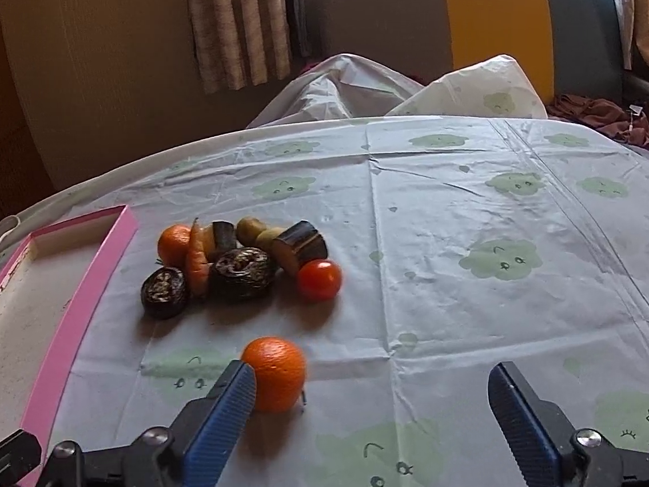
Query: If pixel size alone were used to judge real size, would that method overestimate or underestimate the large round orange seen at (277, 360) relative to the carrot?
Result: Overestimate.
Query: If the image were spun half a turn in its own plane, would the carrot lie to the left or right of the red tomato seen at (321, 275)?
Result: Right.
Query: Suppose you stand behind the camera facing the same way. Which shoulder, right or left, is the carrot farther from?
Result: Right.
Query: If you slide a card upward over the picture from the bottom, which of the carrot or the large round orange seen at (277, 360) disappears sooner?
Result: The large round orange.
